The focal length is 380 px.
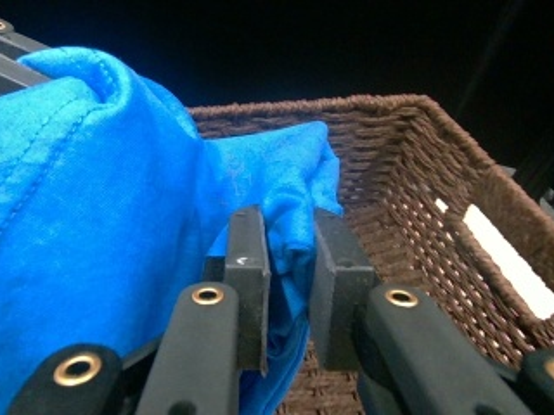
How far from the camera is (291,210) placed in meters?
0.100

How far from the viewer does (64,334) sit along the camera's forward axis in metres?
0.077

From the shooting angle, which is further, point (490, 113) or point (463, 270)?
point (490, 113)

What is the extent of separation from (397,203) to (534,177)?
1190mm

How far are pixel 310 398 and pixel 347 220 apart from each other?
0.165 metres

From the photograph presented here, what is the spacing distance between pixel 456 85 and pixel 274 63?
551 mm

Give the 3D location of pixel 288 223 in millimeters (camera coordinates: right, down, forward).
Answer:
(3, 4, 95)

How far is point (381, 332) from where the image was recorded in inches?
2.48

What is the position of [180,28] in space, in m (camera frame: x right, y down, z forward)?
(-0.218, -0.406, 0.833)

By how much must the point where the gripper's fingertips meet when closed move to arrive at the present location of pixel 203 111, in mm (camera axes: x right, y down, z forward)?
(-49, -72, 141)

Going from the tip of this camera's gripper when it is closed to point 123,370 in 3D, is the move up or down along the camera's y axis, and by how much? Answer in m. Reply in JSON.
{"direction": "down", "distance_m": 0.019}

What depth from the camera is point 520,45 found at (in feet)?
3.551

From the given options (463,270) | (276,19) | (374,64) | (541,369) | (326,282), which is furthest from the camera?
(374,64)

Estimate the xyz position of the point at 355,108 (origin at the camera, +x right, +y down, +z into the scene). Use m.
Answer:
(0.057, -0.073, 0.282)

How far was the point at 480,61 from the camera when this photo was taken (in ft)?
3.576

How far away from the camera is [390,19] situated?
3.107 ft

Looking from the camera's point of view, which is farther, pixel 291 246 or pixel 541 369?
pixel 291 246

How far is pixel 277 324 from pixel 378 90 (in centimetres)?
109.4

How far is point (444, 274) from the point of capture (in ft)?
0.974

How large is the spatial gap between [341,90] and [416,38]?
8.65 inches

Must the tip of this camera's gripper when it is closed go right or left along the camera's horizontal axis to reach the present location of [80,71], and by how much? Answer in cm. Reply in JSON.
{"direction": "left", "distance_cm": 6.1}

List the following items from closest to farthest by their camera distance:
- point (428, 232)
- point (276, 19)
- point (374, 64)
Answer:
point (428, 232)
point (276, 19)
point (374, 64)

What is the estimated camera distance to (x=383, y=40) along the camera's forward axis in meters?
0.980

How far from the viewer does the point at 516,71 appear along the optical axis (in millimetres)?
1137

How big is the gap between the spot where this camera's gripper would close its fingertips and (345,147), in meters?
0.211

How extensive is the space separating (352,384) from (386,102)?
200 millimetres

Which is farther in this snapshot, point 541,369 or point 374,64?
point 374,64
